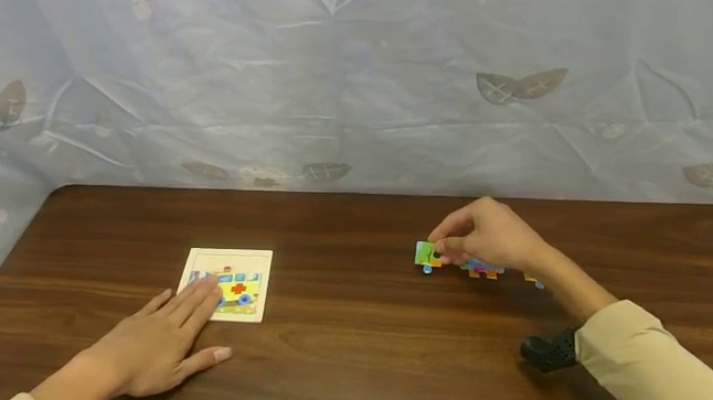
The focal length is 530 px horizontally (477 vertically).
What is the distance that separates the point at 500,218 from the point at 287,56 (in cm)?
29.7

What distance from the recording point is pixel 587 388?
1.963 feet

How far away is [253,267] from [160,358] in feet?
0.579

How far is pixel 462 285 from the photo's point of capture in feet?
2.218

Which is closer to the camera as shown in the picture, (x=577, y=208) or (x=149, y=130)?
(x=149, y=130)

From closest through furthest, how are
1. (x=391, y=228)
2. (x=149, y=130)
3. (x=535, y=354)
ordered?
(x=535, y=354) → (x=149, y=130) → (x=391, y=228)

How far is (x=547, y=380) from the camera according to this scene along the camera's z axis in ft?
1.959

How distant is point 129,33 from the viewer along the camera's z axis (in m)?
0.525

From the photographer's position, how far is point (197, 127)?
651 mm

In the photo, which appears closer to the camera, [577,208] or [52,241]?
[52,241]

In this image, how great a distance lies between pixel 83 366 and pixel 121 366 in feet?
0.115

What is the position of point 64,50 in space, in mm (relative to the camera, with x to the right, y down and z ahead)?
(-328, -185, 542)

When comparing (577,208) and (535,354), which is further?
(577,208)

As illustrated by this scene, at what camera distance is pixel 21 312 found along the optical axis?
2.014 feet

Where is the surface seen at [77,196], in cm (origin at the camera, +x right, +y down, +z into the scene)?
(-43.5, -0.3, 78.1)

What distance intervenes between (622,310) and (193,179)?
0.546 m

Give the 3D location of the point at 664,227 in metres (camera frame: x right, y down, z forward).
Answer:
(0.393, 0.035, 0.776)

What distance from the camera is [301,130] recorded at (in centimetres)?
65.1

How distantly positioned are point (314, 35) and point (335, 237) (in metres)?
0.311

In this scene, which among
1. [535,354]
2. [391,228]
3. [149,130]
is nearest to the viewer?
[535,354]

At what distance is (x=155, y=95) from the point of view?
60.2cm

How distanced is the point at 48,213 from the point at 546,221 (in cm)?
71.3

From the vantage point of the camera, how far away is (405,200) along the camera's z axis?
2.575ft
